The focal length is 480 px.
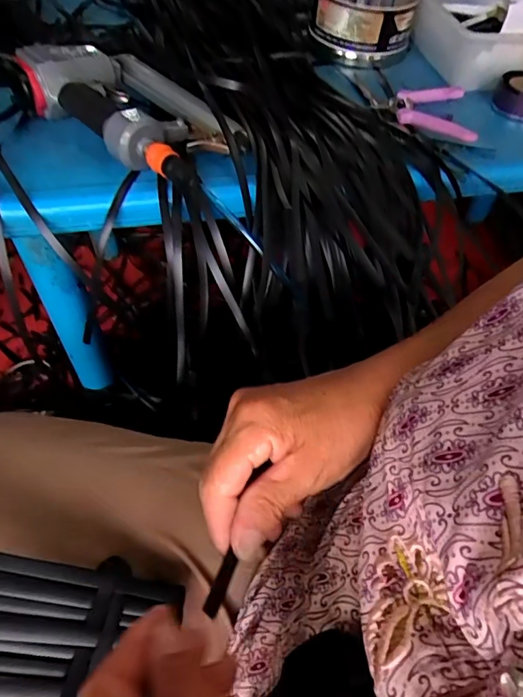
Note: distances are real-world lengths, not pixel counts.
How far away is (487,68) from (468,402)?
65.2 centimetres

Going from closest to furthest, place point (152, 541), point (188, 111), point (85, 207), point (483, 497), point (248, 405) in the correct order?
point (483, 497), point (248, 405), point (152, 541), point (85, 207), point (188, 111)

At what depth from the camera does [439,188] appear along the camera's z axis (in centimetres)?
54.2

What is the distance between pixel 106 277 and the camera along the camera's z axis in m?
1.16

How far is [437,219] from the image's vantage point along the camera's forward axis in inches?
21.75

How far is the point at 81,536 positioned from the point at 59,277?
15.03 inches

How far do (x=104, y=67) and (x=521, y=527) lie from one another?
631mm

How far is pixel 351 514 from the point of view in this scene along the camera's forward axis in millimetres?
255

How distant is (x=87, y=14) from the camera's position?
0.74 meters

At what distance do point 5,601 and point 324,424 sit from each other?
0.662 ft

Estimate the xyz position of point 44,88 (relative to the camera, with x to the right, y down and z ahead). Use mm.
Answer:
(-231, -277, 525)

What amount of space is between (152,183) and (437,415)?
0.40 metres

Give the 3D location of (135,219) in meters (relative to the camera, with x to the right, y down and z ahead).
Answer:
(-0.130, -0.133, 0.503)

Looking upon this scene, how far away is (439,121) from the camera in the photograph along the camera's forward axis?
0.59 meters

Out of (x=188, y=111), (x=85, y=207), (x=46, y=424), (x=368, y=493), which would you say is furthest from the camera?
(x=188, y=111)

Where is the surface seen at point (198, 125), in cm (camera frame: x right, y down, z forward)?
(-6.8, -24.2, 52.8)

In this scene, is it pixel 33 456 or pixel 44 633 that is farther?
pixel 33 456

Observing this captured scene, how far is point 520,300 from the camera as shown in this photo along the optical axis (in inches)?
8.70

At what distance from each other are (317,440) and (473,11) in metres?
0.88

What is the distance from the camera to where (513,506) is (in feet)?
0.50

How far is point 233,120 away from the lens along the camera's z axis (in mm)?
535

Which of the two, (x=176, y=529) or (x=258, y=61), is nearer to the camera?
(x=176, y=529)

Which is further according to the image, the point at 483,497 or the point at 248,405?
the point at 248,405
